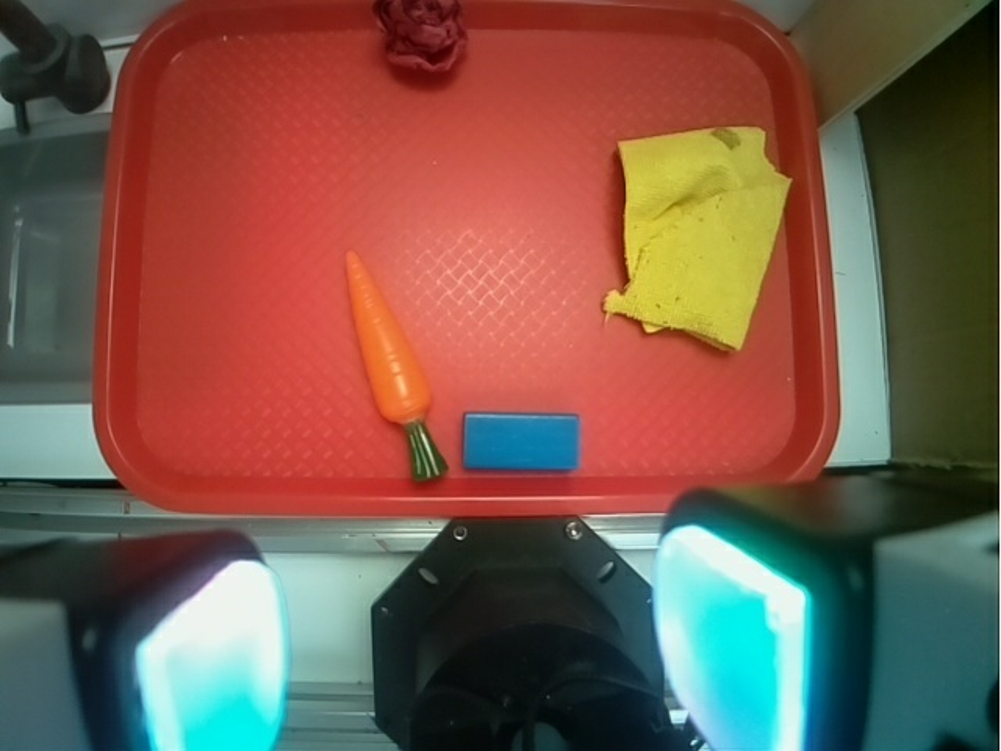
Before the grasp: does the blue block fit within a 0.8 inches grip aperture? Return JSON. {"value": false}
Say the depth of the carrot. Measure in inches. Round it. Return JSON. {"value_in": 11}
How far into the scene is the blue block, counting from the camera? Measure in inches. Round it. Return JSON. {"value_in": 11}
what is distance between the blue block @ x=523, y=441 and the carrot @ x=385, y=355
Measure in inches. Round it. Return JSON. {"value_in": 3}
